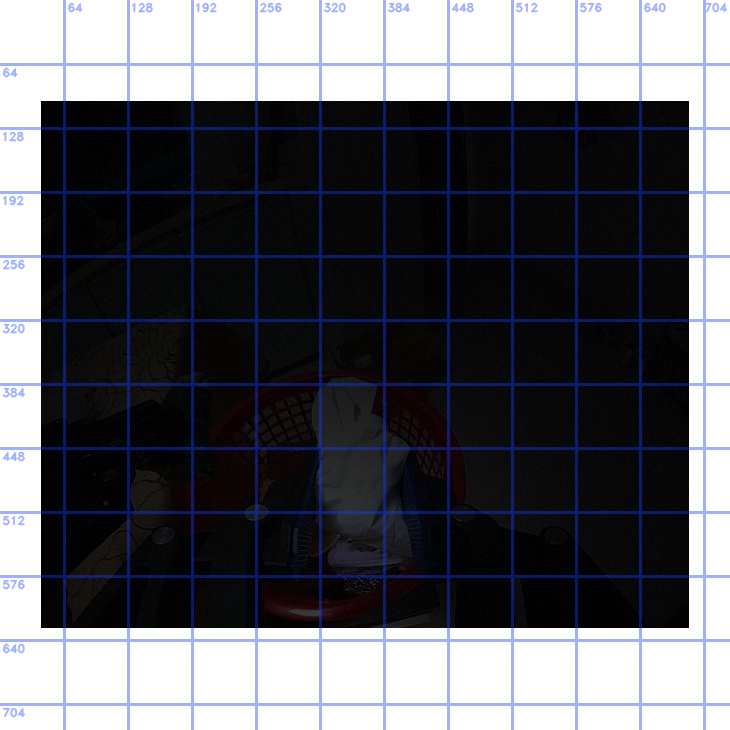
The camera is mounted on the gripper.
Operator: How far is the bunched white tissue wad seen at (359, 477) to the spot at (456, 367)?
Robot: I'd say 47.4 in.
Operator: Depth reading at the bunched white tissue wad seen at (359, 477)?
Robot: Estimated at 3.7 in.
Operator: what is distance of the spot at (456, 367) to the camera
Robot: 48.7 in, roughly.
